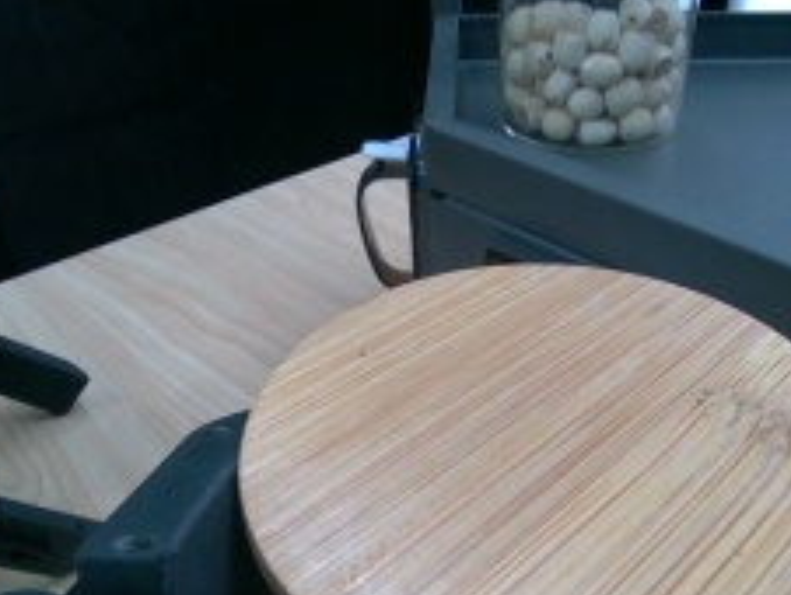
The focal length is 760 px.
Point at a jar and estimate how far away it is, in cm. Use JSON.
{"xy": [593, 47], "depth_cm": 20.6}
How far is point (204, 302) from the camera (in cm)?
36.5
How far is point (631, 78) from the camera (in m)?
0.21
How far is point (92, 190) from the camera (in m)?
1.03
